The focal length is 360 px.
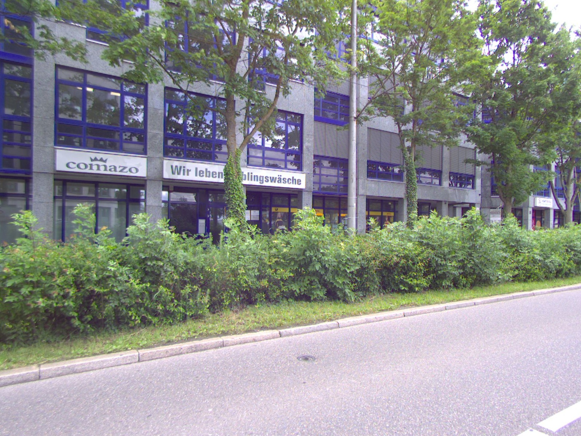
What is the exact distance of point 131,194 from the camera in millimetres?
16445

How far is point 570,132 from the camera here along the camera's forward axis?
2428 centimetres

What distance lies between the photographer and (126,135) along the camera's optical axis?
13713mm

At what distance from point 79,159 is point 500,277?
13.4 meters

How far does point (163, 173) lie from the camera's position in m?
14.2

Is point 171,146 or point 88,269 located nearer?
point 88,269

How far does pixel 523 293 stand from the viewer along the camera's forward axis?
28.4 ft

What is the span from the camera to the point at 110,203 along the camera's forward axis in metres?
16.0

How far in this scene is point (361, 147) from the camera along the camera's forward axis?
797 inches

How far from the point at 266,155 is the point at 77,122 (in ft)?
25.9

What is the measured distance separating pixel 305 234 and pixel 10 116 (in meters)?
12.1

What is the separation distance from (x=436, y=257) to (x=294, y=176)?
1047cm

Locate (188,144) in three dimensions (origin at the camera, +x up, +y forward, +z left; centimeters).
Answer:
(298, 1504, 432)

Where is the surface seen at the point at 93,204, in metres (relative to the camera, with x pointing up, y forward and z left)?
(0.55, 15.24, 8.54)

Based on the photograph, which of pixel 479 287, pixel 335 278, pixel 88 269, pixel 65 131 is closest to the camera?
pixel 88 269

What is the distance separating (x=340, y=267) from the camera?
6602 millimetres

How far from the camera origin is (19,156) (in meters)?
12.2

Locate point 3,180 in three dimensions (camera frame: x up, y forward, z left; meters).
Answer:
(1.44, 13.91, 11.47)

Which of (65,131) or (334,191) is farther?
(334,191)

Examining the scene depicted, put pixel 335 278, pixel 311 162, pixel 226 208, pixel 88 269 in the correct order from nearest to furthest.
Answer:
1. pixel 88 269
2. pixel 335 278
3. pixel 226 208
4. pixel 311 162

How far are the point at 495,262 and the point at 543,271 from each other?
96.6 inches

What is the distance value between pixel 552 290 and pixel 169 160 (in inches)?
514

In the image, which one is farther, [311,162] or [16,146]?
[311,162]
